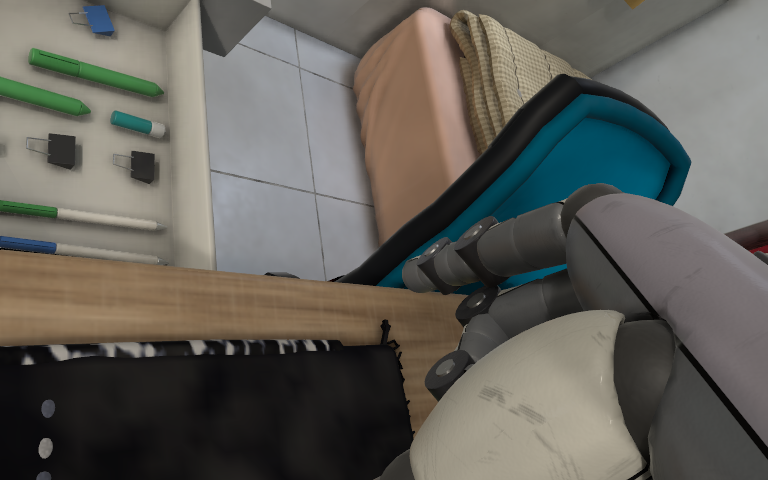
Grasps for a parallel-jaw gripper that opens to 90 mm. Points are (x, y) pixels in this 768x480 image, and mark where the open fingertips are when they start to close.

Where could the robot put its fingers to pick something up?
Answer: [[135, 143], [136, 112]]

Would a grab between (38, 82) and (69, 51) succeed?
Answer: Yes

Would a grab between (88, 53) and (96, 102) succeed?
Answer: Yes

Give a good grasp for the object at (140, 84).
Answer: [[98, 63], [99, 95]]

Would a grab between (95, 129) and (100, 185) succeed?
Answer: No

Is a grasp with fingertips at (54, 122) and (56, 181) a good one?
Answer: Yes

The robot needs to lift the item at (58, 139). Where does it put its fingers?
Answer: [[32, 146], [85, 158]]

